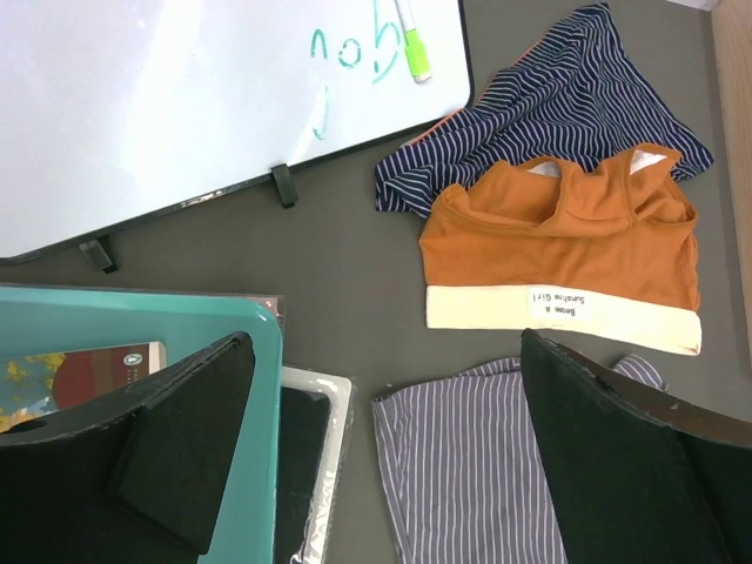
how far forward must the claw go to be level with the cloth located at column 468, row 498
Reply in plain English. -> The approach depth from the fingertips to the cloth located at column 468, row 498 is about 0.8 inches.
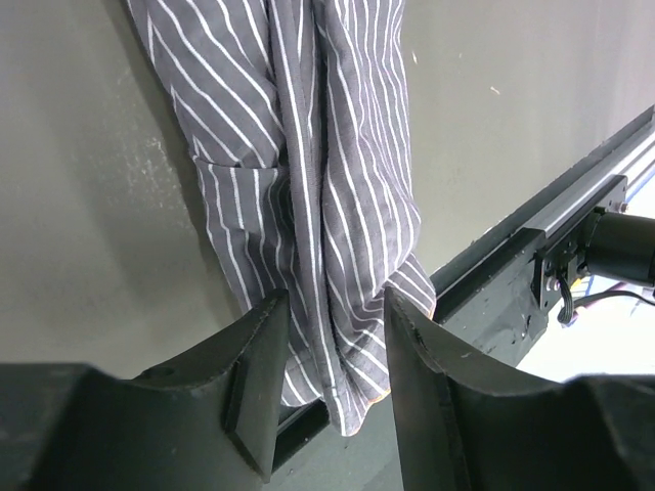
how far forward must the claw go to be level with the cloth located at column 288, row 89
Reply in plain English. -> The approach depth from the fingertips to the cloth located at column 288, row 89 is about 1.1 inches.
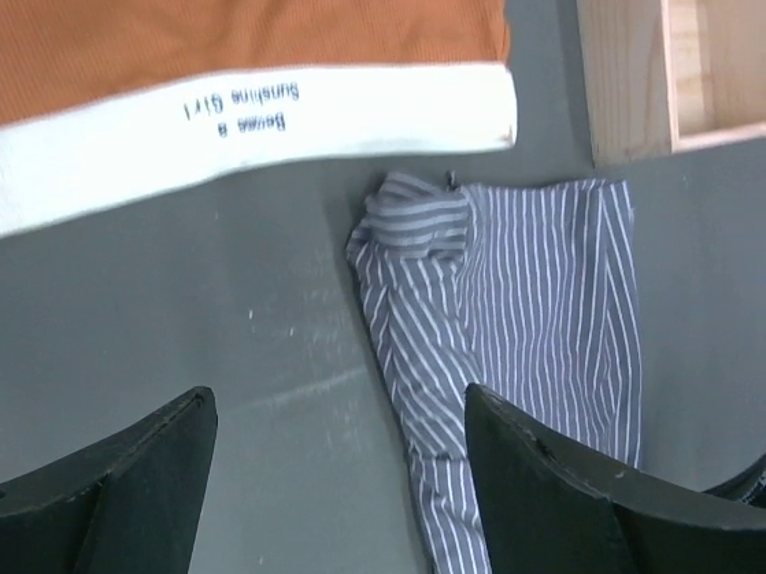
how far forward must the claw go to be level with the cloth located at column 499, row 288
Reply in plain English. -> The approach depth from the fingertips to the cloth located at column 499, row 288 is about 5.0 inches.
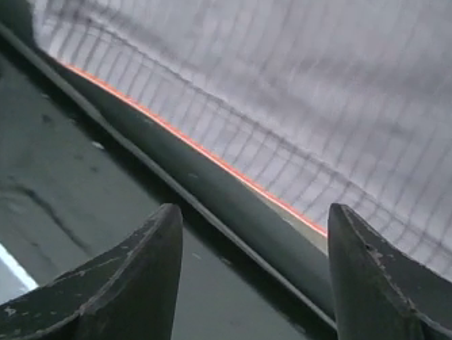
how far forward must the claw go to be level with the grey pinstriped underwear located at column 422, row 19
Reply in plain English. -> The approach depth from the fingertips to the grey pinstriped underwear located at column 422, row 19 is about 2.7 inches.
